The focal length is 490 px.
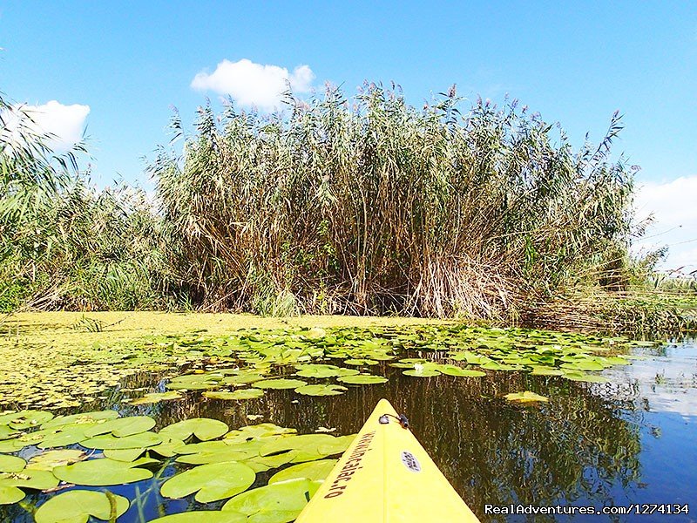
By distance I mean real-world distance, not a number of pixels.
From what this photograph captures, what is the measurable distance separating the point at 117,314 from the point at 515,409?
4.91m

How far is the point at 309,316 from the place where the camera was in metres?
5.25

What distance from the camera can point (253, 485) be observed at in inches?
49.4

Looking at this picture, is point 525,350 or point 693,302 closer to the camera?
point 525,350

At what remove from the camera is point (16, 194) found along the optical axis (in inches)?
135

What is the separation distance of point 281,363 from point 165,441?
1392mm

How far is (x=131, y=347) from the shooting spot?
3387 mm

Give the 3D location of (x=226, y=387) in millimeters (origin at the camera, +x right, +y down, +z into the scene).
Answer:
(-571, 588, 2303)

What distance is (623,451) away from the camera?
158cm

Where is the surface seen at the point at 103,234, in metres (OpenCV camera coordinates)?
(-3.08, -0.34, 6.20)

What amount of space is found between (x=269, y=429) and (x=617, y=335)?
400 cm

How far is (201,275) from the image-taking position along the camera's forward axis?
6062 millimetres

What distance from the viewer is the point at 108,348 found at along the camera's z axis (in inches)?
131

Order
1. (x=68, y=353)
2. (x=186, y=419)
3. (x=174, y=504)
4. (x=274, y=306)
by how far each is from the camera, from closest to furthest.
(x=174, y=504) → (x=186, y=419) → (x=68, y=353) → (x=274, y=306)

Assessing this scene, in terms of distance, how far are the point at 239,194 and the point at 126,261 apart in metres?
1.46

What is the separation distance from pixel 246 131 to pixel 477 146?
2.72 m

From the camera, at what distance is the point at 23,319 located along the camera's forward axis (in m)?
5.08

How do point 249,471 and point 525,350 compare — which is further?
point 525,350

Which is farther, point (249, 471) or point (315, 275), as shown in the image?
point (315, 275)

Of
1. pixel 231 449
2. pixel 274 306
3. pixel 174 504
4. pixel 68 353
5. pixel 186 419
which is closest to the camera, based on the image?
pixel 174 504

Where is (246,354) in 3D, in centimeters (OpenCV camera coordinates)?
(-65, 59, 315)

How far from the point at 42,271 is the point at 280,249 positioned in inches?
106

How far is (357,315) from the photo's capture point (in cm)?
561
